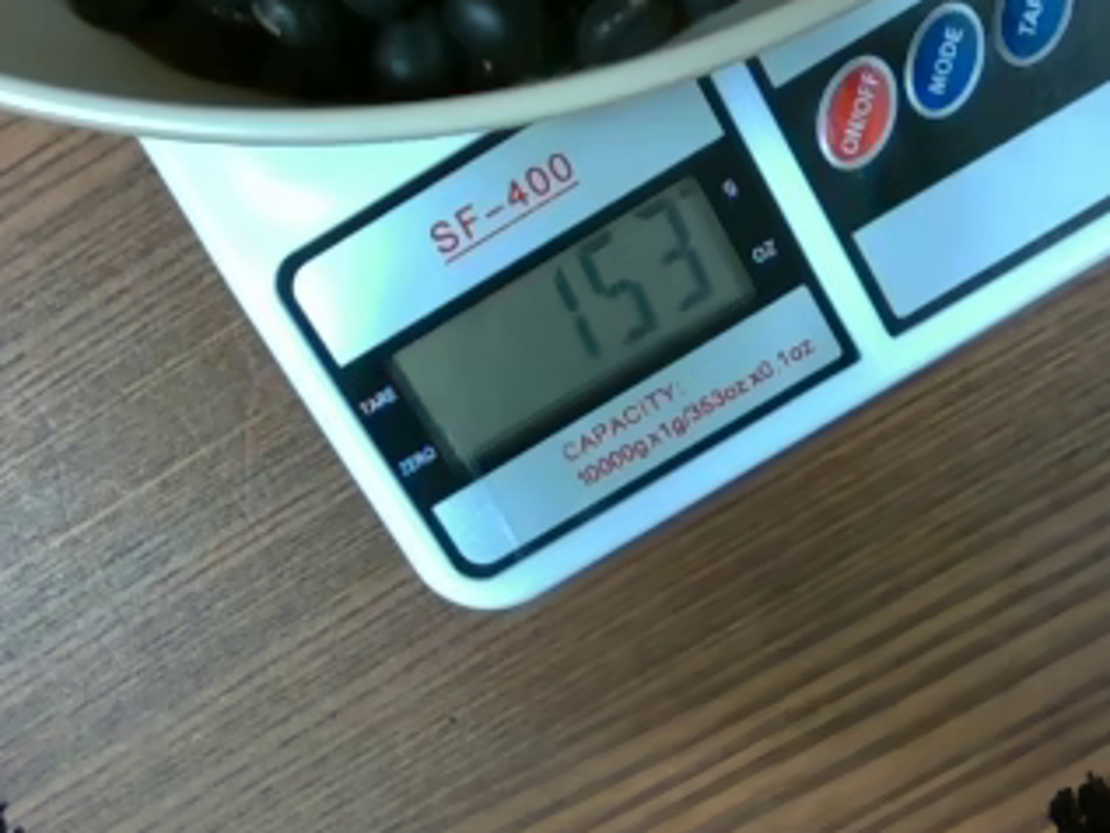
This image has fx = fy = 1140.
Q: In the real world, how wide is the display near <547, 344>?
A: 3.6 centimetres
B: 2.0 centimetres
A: B
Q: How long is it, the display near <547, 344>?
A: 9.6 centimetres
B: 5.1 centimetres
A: B
